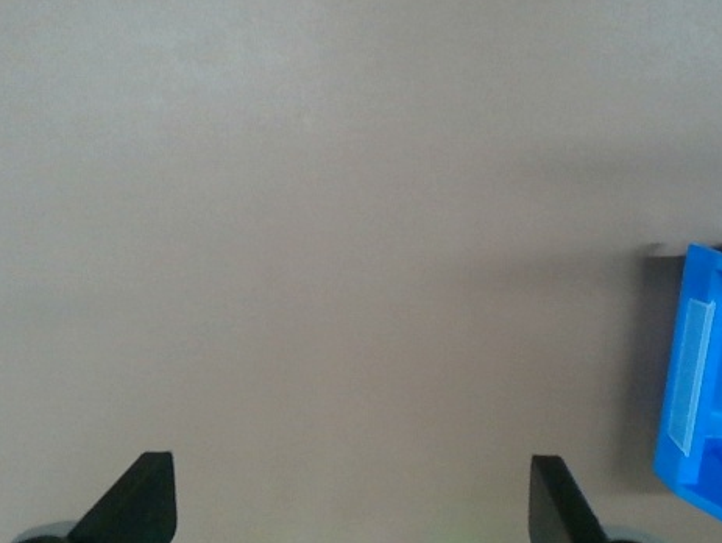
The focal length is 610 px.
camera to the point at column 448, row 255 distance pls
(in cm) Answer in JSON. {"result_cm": 56.9}
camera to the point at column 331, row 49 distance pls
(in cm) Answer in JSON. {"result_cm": 53.0}
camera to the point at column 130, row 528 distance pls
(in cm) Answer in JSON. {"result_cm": 13.0}
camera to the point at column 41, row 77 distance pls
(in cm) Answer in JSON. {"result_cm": 55.7}
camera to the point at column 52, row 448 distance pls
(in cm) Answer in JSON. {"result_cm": 65.8}
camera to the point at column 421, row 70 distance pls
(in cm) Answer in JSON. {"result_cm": 52.9}
